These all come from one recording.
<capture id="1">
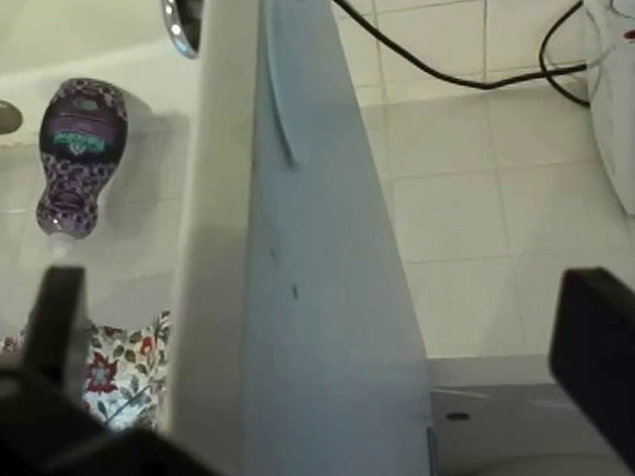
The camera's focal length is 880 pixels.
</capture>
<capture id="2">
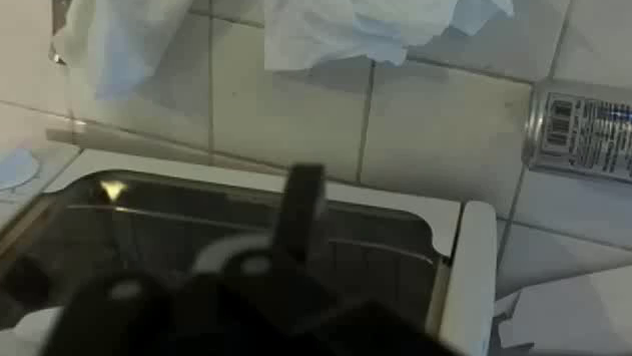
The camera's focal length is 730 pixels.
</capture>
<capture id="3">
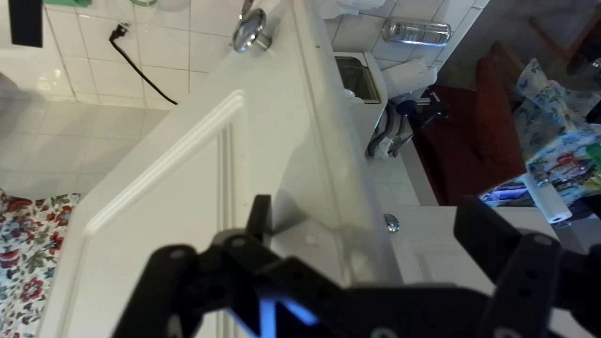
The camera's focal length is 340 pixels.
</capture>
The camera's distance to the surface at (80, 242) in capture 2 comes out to 511 mm.
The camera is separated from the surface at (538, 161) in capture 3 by 1752 mm.
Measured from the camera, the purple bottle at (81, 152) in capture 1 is 965 mm away.
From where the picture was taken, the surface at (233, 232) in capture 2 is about 513 mm away.
